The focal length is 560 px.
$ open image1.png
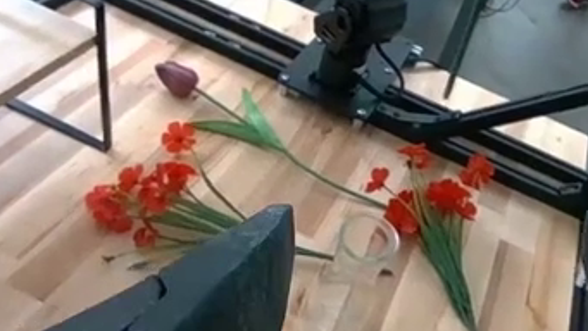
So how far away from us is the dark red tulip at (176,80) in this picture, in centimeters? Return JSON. {"value_cm": 68.6}
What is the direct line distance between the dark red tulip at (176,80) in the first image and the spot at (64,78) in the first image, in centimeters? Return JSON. {"value_cm": 12.4}
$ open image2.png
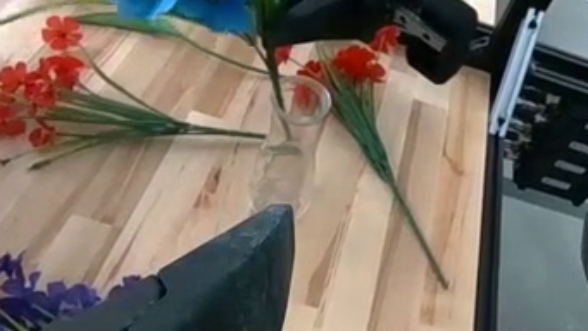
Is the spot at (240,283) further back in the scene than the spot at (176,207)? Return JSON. {"value": false}
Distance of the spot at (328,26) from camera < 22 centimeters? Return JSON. {"value": false}
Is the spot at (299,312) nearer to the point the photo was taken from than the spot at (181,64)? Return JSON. {"value": true}
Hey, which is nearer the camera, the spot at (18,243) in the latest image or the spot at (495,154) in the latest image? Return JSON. {"value": "spot at (18,243) in the latest image"}
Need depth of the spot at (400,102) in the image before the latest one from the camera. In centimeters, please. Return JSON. {"value_cm": 74.2}
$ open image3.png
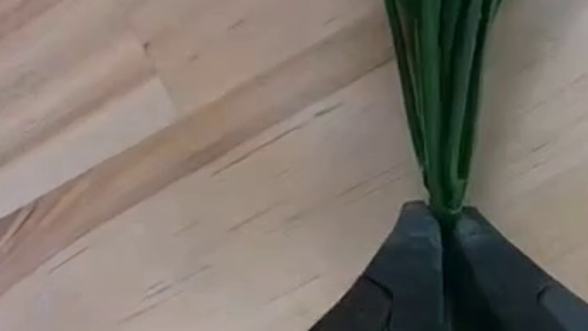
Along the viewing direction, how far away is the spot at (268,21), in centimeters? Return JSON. {"value_cm": 8.4}
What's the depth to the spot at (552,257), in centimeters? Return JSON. {"value_cm": 8.0}
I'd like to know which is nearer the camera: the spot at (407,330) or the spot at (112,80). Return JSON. {"value": "spot at (407,330)"}
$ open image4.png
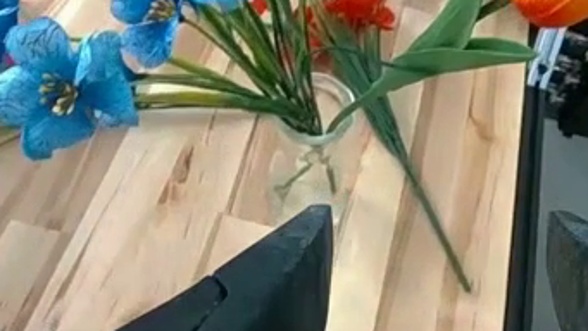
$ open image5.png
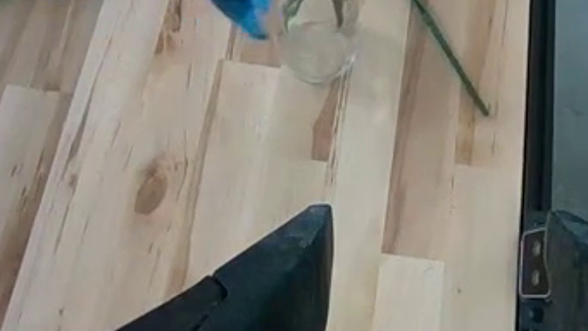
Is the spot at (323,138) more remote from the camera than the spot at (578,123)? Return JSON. {"value": false}
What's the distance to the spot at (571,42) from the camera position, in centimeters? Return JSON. {"value_cm": 131.5}
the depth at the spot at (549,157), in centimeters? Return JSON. {"value_cm": 38.0}
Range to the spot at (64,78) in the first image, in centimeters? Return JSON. {"value_cm": 69.1}
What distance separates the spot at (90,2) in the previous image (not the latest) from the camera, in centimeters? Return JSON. {"value_cm": 51.7}
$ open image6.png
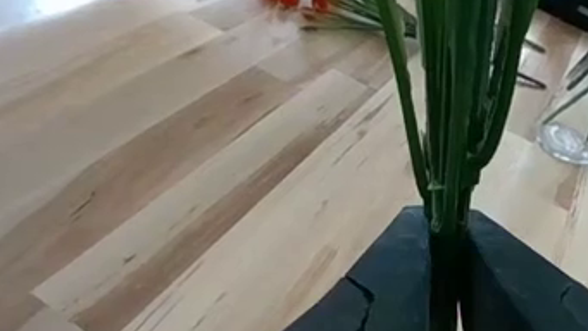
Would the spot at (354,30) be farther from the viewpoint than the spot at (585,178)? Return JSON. {"value": true}
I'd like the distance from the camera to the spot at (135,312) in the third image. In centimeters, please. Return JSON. {"value_cm": 10.2}
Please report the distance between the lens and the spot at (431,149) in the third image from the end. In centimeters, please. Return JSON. {"value_cm": 46.3}
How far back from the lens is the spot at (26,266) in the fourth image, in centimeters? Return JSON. {"value_cm": 41.2}
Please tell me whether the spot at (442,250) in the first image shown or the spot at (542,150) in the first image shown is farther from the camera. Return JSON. {"value": "spot at (542,150) in the first image shown"}
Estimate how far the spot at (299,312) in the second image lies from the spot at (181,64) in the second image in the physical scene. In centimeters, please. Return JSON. {"value_cm": 30.0}
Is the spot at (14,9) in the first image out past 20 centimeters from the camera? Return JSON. {"value": true}
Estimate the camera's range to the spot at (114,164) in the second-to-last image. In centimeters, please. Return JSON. {"value_cm": 39.1}
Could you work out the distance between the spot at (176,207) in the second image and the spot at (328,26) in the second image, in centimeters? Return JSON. {"value_cm": 24.0}
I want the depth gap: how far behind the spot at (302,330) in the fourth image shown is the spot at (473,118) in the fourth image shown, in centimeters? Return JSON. {"value_cm": 39.3}
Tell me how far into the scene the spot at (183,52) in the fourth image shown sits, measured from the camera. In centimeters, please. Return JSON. {"value_cm": 49.7}
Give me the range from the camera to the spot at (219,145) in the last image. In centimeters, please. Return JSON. {"value_cm": 37.0}
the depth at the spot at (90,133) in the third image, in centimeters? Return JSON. {"value_cm": 9.6}
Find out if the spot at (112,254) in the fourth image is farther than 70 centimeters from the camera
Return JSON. {"value": false}
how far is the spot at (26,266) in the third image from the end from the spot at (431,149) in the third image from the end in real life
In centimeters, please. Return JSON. {"value_cm": 30.7}
